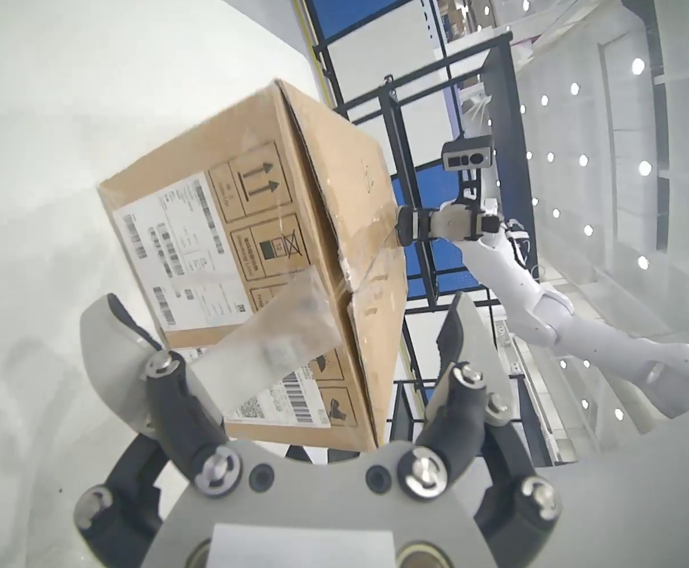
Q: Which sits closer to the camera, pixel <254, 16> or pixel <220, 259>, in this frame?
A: Pixel <220, 259>
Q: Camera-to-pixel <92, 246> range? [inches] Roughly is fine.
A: Around 7 inches
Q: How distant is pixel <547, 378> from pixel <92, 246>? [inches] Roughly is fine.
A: Around 239 inches
